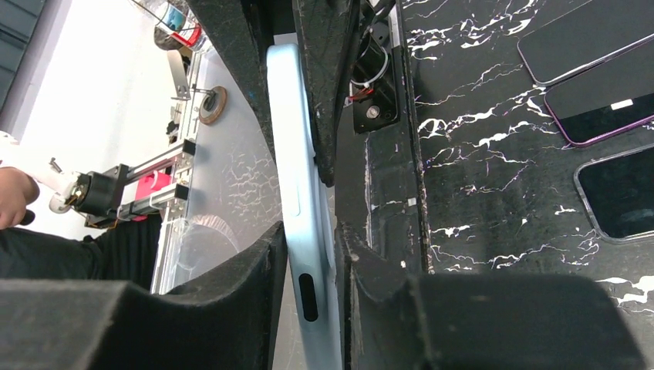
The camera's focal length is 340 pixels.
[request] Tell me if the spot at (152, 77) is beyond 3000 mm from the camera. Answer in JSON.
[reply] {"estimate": false}
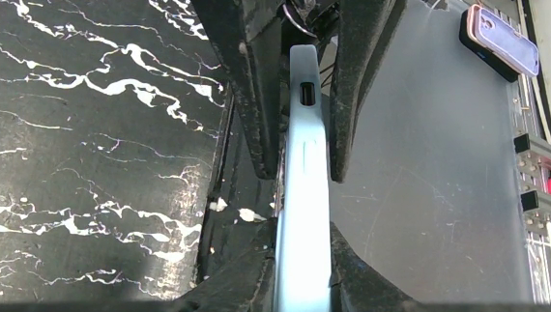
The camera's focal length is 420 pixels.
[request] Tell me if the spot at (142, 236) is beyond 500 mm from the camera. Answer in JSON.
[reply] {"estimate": false}
